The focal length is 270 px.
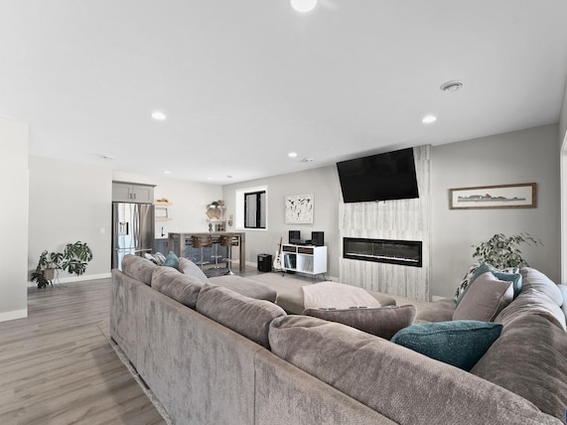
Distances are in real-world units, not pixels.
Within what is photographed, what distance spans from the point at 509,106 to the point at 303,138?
7.72 feet

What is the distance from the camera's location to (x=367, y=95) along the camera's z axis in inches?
101

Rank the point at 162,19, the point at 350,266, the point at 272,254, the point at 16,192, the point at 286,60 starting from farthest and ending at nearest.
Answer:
1. the point at 272,254
2. the point at 350,266
3. the point at 16,192
4. the point at 286,60
5. the point at 162,19

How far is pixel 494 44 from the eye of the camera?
1.79 metres

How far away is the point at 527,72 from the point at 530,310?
2007 mm

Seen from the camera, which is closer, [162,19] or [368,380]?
[368,380]

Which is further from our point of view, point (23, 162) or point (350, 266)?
point (350, 266)

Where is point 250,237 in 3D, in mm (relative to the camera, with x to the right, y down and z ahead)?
(-900, 707, 7678)

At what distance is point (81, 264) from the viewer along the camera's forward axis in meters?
5.39

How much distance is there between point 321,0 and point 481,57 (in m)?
1.31

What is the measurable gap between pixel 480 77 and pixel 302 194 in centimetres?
432

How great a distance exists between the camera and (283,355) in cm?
100

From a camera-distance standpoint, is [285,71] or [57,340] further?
[57,340]

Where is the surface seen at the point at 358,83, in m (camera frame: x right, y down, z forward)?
(0.66, -1.11, 2.35)

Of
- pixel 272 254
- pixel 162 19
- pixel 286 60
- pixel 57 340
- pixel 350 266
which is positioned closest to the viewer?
pixel 162 19

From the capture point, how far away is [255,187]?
7.56 m

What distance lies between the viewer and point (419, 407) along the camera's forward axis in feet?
2.07

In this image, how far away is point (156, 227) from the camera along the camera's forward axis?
7.19m

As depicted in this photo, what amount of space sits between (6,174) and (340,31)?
421 cm

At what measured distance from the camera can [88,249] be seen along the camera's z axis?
5.47 meters

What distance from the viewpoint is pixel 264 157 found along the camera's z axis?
5022mm

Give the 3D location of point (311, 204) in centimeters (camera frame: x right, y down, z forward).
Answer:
(63, -19, 610)

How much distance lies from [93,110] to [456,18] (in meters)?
3.39
